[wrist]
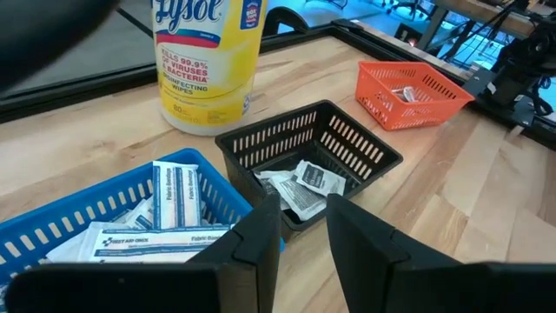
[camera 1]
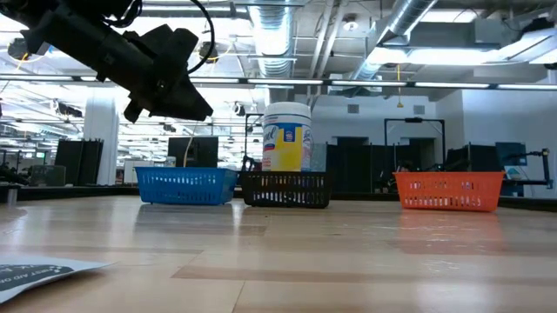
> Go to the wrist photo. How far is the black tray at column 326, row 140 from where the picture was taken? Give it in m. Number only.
0.354
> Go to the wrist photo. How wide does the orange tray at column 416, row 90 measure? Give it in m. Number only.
0.179
